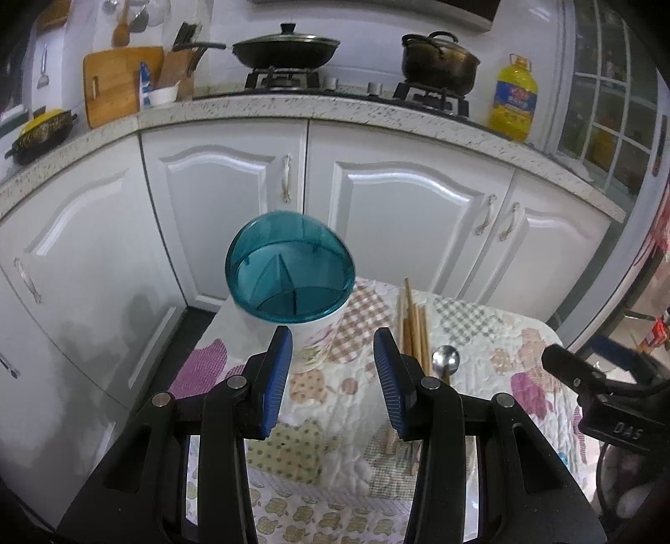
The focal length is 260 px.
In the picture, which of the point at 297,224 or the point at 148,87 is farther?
the point at 148,87

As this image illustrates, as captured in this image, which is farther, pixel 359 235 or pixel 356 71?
pixel 356 71

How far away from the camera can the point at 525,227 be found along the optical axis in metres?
0.493

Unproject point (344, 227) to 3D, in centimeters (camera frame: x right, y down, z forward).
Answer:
(2.9, -10.3, 57.7)

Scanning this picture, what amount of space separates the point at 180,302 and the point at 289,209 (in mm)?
585

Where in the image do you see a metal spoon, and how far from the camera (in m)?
(445, 360), 0.289 m

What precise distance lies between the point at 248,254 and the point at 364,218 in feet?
1.154

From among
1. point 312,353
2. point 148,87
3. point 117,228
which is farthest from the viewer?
point 148,87

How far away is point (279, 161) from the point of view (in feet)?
1.596

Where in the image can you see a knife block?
[176, 71]

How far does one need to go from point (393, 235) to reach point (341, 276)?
1.174 feet

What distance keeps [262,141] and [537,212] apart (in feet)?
2.111

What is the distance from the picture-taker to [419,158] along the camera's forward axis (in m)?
0.446

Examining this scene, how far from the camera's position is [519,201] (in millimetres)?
456

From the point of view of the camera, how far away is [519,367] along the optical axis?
0.293m

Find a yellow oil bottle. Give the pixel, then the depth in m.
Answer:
(513, 98), 0.574 m

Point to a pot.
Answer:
(438, 61)

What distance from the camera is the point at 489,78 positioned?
648 mm

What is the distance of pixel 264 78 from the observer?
609 mm

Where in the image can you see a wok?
(285,48)

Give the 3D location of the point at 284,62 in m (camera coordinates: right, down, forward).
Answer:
(-0.125, -0.568, 0.512)

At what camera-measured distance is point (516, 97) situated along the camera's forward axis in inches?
22.17

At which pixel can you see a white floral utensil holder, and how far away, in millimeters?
(312, 335), 218 millimeters
